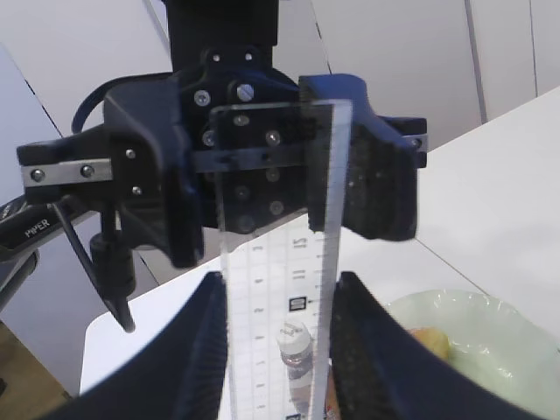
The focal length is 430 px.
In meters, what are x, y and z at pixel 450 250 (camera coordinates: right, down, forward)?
(0.268, 0.090, 0.685)

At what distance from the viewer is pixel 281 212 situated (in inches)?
4.39

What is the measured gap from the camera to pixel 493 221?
706mm

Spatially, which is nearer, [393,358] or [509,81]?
[393,358]

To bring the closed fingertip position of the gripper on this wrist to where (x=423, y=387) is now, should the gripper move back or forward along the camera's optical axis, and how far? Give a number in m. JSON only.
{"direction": "back", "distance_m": 0.054}

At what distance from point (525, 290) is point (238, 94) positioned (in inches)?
21.78

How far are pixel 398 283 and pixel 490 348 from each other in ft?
0.565

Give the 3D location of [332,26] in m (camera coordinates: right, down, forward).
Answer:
(0.140, -0.462, 1.193)

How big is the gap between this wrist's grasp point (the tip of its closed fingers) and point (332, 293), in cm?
1.7

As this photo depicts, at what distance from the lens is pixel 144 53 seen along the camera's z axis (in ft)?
3.600

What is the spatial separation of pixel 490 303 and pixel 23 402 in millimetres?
2168

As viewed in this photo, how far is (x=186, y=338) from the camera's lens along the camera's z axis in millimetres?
83

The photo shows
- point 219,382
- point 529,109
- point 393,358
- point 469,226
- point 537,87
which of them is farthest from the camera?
point 537,87

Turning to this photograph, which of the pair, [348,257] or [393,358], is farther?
[348,257]

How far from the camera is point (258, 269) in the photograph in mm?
117

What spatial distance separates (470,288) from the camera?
610mm

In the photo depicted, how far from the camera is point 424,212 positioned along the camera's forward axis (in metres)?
0.788

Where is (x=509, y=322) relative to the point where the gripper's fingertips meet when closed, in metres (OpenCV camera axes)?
(0.263, 0.122, 0.375)

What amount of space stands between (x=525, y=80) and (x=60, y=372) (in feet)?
5.746

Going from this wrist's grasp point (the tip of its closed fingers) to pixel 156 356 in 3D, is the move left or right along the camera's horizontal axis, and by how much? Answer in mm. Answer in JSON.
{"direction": "left", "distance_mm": 21}

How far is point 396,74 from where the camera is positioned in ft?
4.270

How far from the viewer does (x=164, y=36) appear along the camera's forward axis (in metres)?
1.088

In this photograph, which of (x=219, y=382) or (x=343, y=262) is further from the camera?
(x=343, y=262)

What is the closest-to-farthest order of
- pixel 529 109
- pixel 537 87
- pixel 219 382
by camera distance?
pixel 219 382, pixel 529 109, pixel 537 87

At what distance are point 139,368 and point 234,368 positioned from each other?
6.2 cm

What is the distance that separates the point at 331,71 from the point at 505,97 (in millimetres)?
539

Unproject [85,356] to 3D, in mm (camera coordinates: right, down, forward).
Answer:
(-361, 300, 797)
